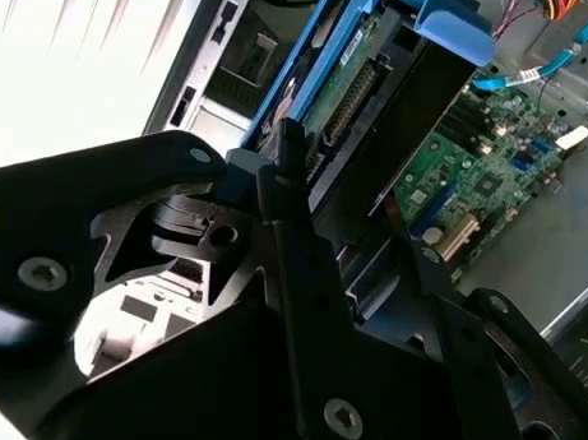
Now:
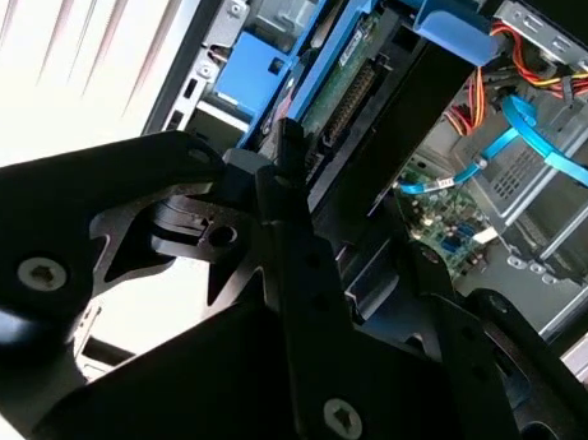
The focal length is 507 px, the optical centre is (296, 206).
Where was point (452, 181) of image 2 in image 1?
[536, 74]
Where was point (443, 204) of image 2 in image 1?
[515, 115]
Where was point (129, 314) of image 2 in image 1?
hidden
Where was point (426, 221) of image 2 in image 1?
[499, 130]
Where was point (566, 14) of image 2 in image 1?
out of view
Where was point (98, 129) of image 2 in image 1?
[141, 25]
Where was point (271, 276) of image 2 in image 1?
on the gripper
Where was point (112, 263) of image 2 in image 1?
on the gripper
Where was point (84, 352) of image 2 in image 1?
hidden
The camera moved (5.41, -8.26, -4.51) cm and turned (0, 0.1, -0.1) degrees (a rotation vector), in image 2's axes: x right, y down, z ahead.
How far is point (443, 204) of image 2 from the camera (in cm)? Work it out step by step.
Same point in image 1: (515, 115)
Lens distortion: small
Without the rotation = (515, 115) rotated by (0, -0.1, 0.1) degrees = (514, 115)
Disparity in y = 115 - 204 = -89 px
Pixels from centre = 115 - 206 = -91 px
Depth = (focal length * move down - pixels from centre * move ahead) / disparity = (507 * (-8.26) - (-91) * (-4.51)) / (-89) = (-4187.82 - 410.41) / (-89) = -4598.23 / (-89) = 51.7 cm
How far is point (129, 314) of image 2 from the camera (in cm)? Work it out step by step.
Same point in image 1: hidden, so can't triangulate
Estimated depth ~ 38.7 cm
